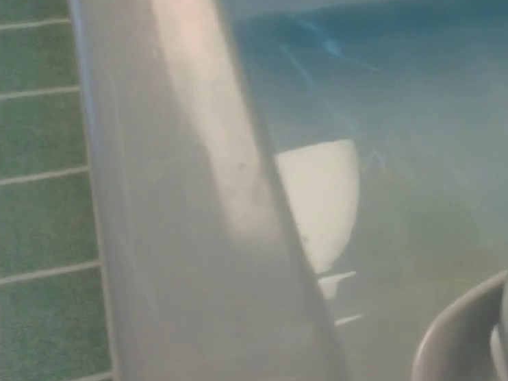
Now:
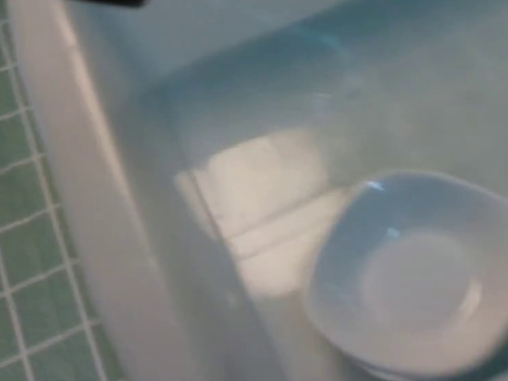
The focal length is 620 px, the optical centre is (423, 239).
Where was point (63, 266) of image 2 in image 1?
out of view
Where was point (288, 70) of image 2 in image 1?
[396, 75]
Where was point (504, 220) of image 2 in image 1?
out of view
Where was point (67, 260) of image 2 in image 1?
out of view
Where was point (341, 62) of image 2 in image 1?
[471, 82]
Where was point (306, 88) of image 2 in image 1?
[417, 106]
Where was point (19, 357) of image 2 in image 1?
out of view
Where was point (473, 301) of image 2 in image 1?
out of view
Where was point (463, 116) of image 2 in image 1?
out of view
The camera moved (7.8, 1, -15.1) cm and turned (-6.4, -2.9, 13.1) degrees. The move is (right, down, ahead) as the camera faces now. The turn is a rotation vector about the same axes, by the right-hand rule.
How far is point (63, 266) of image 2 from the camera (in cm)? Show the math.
In image 1: out of view, so can't triangulate
Depth ≈ 39.9 cm
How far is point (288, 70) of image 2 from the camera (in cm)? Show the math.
In image 1: (396, 75)
Lens distortion: small
Corrected for the turn = (396, 75) rotated by (6.4, 2.9, -13.1) degrees = (381, 7)
Shift in x = 381 - 288 = 93 px
Pixels from centre = 381 - 423 = -42 px
Depth = (focal length × move right - pixels from centre × move ahead) / shift = (620 × 7.8 - (-42) × (-15.1)) / 93 = (4836 - 634.2) / 93 = 4201.8 / 93 = 45.2 cm
